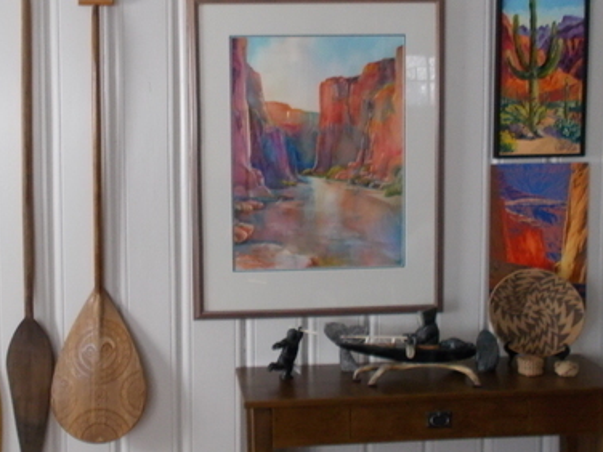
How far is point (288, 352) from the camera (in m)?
2.553
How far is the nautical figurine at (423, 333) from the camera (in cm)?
253.2
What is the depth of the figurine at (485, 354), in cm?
265.5
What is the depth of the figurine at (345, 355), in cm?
267.3
